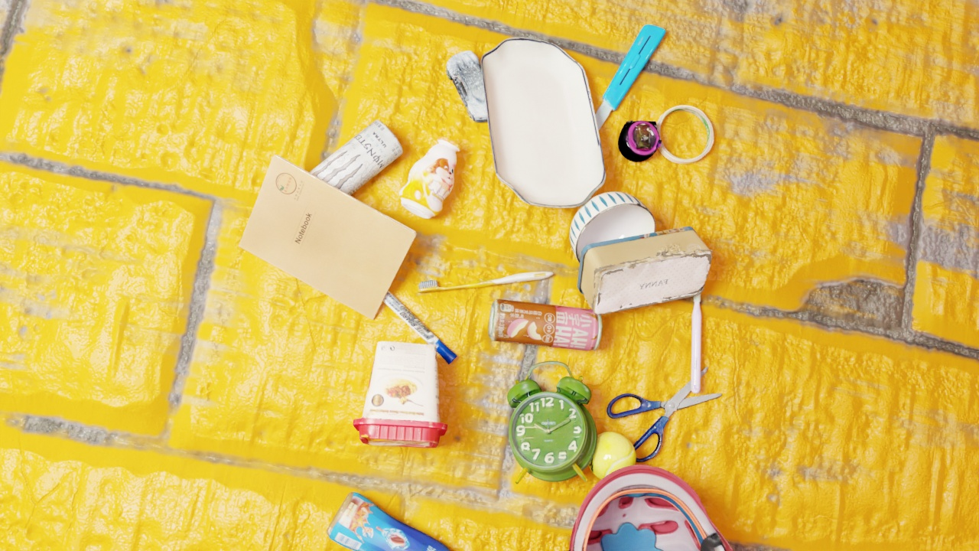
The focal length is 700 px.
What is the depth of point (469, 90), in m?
0.98
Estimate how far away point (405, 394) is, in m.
0.85
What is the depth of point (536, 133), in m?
0.95
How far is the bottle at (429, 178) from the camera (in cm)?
95.7
